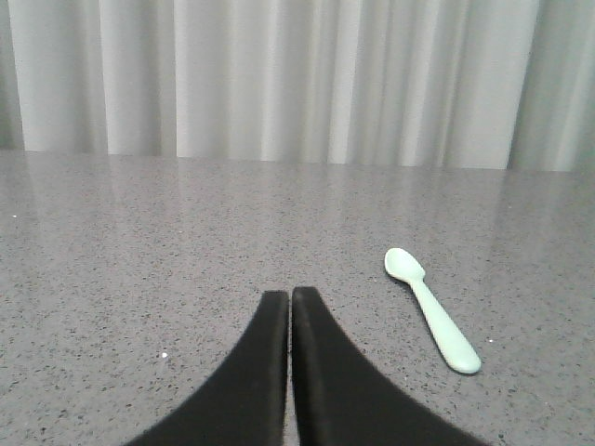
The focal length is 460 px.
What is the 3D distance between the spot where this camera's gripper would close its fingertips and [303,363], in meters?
0.028

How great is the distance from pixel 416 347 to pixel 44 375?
0.236 m

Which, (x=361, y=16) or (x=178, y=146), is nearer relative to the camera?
(x=361, y=16)

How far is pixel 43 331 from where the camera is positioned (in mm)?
316

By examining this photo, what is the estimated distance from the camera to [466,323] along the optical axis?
34.7 cm

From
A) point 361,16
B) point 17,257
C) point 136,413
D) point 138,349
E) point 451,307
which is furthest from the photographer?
point 361,16

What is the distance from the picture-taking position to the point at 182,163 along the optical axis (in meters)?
0.738

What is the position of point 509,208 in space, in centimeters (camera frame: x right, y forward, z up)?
(28.6, 60.0, -0.7)

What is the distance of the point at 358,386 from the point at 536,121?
862 millimetres

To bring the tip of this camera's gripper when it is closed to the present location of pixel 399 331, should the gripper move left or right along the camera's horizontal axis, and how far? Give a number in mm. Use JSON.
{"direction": "right", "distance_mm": 80}

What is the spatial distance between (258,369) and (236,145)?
0.763 metres

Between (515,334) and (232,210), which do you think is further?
(232,210)

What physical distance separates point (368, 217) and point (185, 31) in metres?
0.418

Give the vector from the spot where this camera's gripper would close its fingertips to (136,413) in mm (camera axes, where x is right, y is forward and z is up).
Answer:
(-83, 131, -85)

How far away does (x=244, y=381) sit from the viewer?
76mm

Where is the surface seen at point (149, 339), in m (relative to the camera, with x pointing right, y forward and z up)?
(-0.094, 0.312, -0.092)

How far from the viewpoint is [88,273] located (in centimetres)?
39.3

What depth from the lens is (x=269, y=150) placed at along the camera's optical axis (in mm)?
784

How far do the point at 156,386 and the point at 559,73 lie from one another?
0.795m

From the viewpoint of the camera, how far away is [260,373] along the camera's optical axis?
78 mm

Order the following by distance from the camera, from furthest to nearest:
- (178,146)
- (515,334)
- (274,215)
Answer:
(178,146)
(274,215)
(515,334)

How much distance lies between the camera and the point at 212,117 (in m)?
0.795

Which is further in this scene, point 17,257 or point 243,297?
point 17,257

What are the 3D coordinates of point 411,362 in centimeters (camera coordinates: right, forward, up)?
(8.0, 30.1, -10.4)

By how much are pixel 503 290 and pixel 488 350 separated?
9.7cm

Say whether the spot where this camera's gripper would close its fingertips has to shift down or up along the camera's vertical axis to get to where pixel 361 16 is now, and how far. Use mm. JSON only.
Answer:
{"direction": "up", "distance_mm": 318}

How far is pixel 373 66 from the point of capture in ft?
2.526
